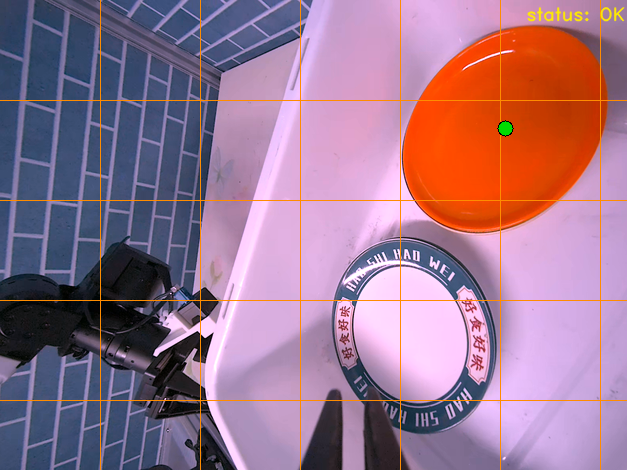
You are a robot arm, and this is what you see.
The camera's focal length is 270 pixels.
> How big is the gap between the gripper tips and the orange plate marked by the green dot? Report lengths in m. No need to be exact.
0.24 metres
